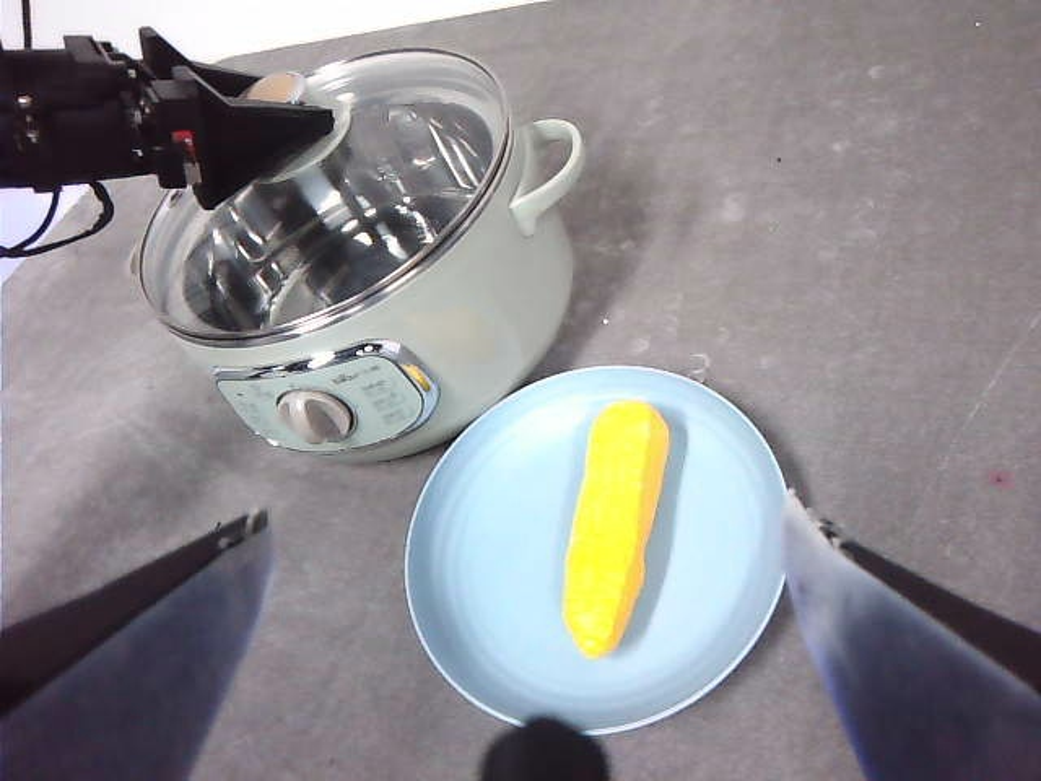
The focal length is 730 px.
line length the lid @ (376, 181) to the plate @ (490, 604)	0.32 m
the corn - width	0.04 m
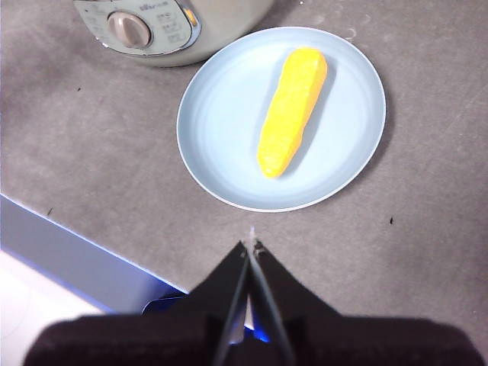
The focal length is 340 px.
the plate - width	0.20 m
